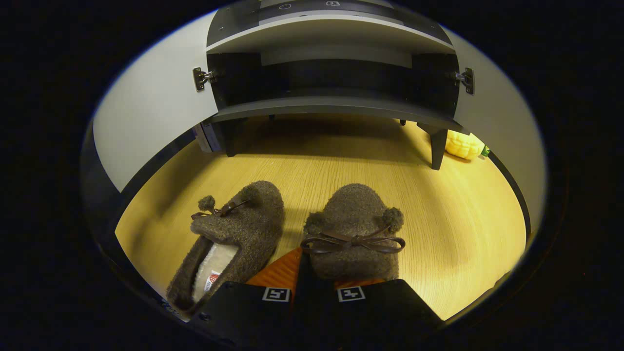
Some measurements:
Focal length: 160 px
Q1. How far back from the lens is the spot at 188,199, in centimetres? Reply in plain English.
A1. Close to 23.8 centimeters.

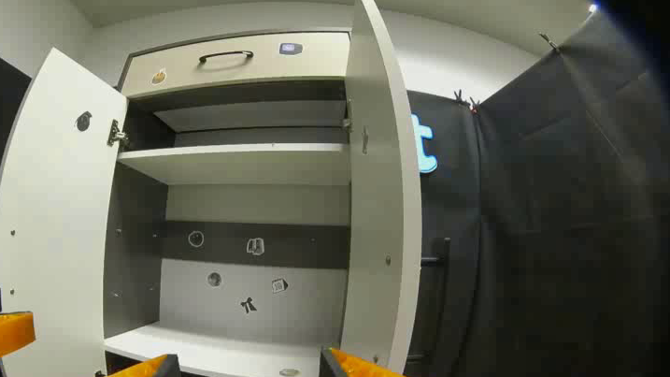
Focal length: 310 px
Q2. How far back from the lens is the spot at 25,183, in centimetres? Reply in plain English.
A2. Close to 24.6 centimeters.

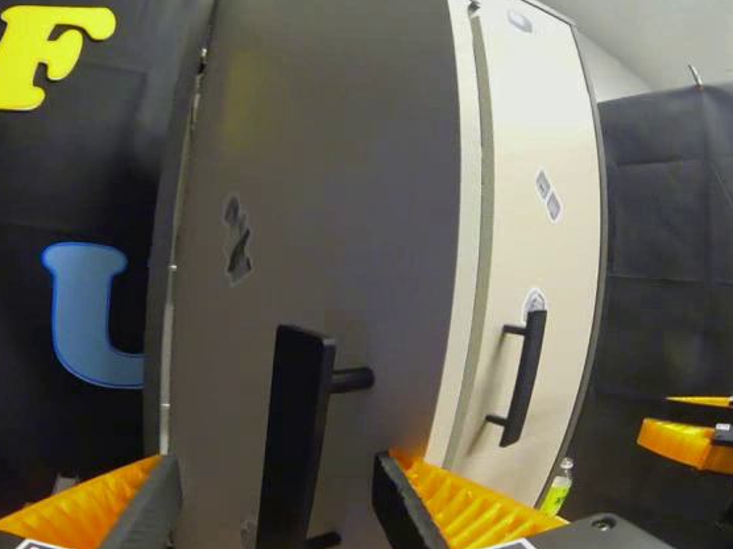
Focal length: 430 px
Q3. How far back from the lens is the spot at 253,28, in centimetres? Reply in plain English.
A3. Close to 26.4 centimeters.

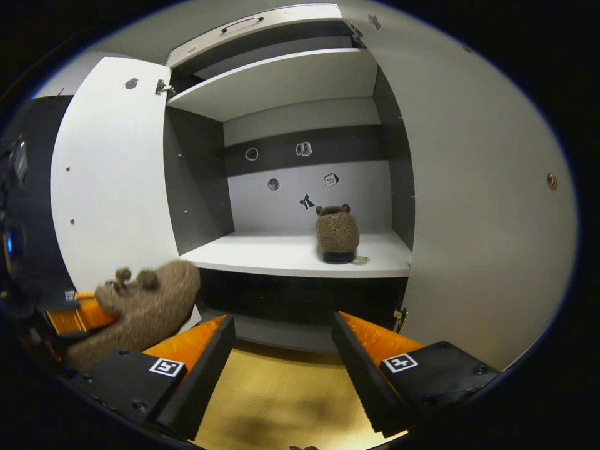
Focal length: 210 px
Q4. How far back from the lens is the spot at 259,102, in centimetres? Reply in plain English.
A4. Close to 46.6 centimeters.

